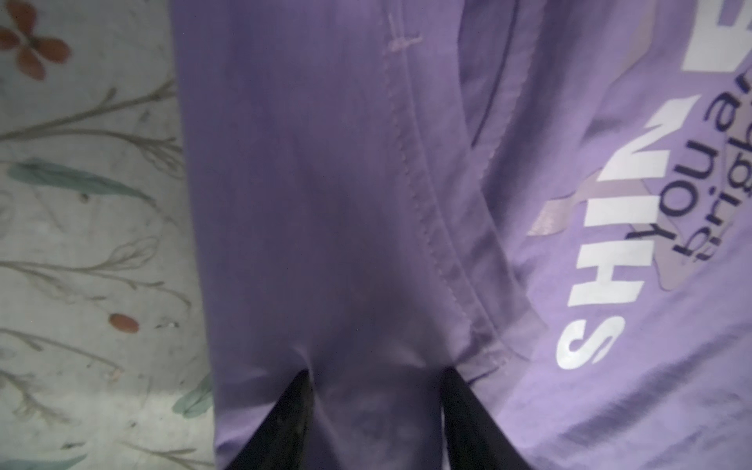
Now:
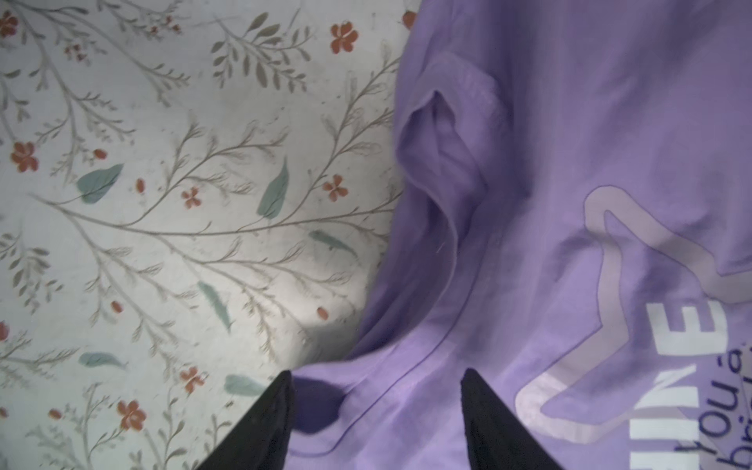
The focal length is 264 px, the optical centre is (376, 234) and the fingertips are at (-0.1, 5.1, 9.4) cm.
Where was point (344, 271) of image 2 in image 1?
[138, 239]
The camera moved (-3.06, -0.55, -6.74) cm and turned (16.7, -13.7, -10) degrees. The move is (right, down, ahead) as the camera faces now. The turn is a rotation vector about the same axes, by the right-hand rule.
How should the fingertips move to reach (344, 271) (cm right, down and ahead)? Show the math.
Same point in image 1: (138, 239)
Lens distortion: small
Without the rotation = (138, 239) rotated by (-16.7, 13.7, 10) degrees = (226, 280)
Disparity in x = 226 − 344 = -118 px
Pixels from centre = 226 − 376 = -150 px
Depth = (focal length × move right − pixels from centre × move ahead) ÷ disparity = (264 × (-3.06) − (-150) × (-6.74)) ÷ (-118) = (-807.84 − 1011) ÷ (-118) = -1818.84 ÷ (-118) = 15.4 cm
Right of the camera ≈ -1.9 cm
Down from the camera ≈ 2.0 cm
From the fingertips = (right, down, depth) − fingertips = (-1.9, 2.0, 15.4) − (-0.1, 5.1, 9.4) = (-1.8, -3.1, 6.0) cm
Between the fingers? no
